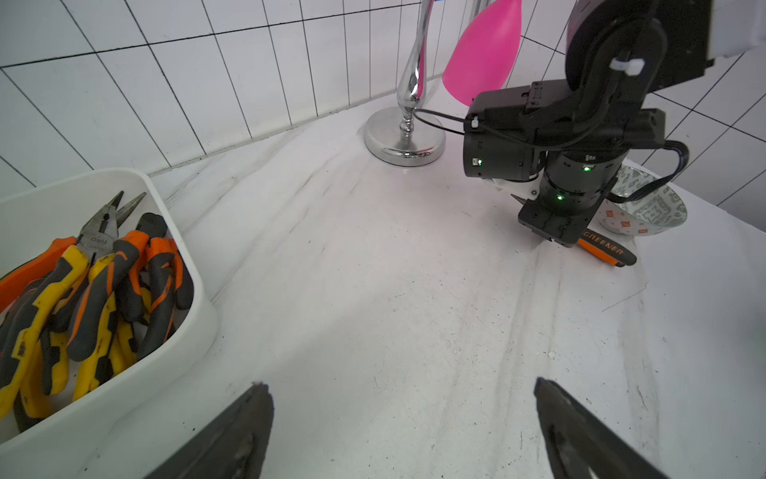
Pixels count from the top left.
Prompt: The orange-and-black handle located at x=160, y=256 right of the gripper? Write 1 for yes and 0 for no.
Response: 0

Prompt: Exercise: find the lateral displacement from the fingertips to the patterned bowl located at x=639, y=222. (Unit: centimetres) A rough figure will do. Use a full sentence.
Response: To be in line with the patterned bowl located at x=639, y=222, the fingertips should slide 32 cm to the right.

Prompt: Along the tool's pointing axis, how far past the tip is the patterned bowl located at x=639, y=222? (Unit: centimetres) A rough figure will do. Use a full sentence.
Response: Along the gripper's pointing direction, the patterned bowl located at x=639, y=222 lies ahead of the fingertips by 27 cm.

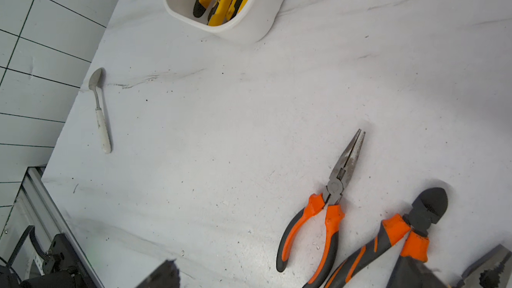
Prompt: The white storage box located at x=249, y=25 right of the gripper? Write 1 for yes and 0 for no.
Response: 0

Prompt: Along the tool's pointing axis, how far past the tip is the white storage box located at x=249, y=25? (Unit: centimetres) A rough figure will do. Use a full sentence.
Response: Along the gripper's pointing direction, the white storage box located at x=249, y=25 lies ahead of the fingertips by 26 cm.

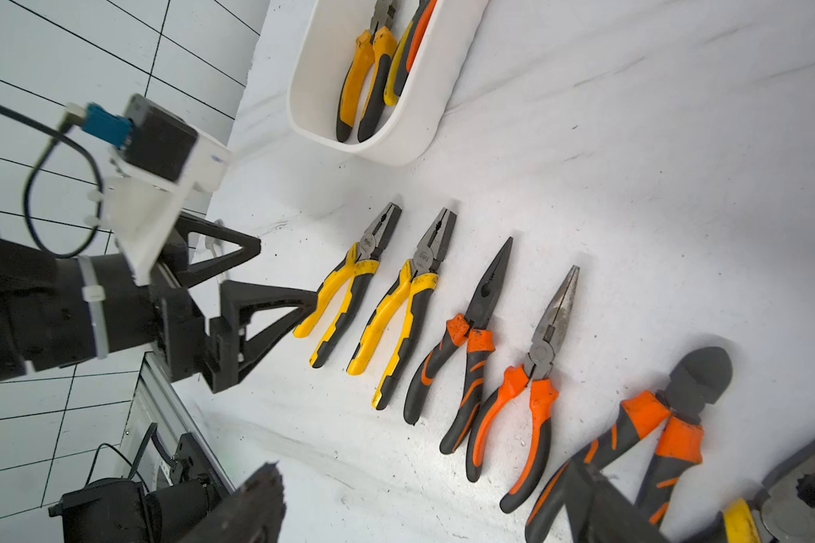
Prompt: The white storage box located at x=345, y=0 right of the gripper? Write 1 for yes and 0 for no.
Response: 0

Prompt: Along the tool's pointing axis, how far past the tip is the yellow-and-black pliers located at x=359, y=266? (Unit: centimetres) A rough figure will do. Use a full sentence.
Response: Along the gripper's pointing direction, the yellow-and-black pliers located at x=359, y=266 lie ahead of the fingertips by 25 cm.

